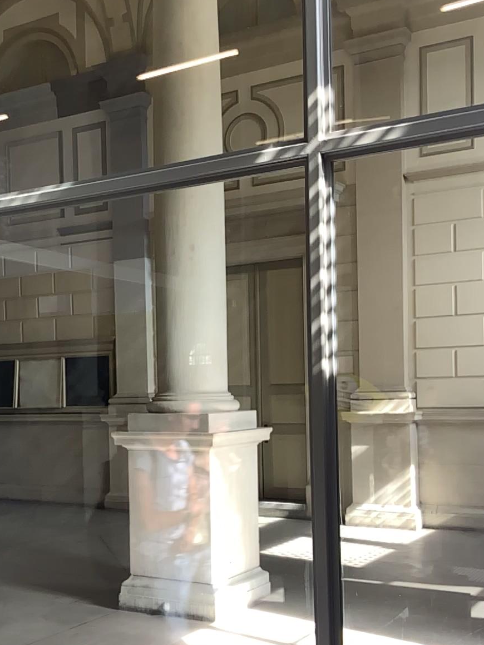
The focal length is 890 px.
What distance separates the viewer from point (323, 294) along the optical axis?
2518mm

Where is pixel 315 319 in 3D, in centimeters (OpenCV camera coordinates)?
(20, -1, 250)

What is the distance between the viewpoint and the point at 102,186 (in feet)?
9.80

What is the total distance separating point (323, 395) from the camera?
2515mm

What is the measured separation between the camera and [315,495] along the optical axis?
2.49 metres

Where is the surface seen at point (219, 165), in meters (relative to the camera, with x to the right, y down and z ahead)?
(-0.07, -0.48, 2.78)

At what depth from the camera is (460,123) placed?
8.00ft

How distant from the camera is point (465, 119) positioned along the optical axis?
244 centimetres

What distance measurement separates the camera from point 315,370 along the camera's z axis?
2.51 meters

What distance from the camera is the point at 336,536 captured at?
2.52 metres

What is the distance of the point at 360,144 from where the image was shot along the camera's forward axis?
2.59m
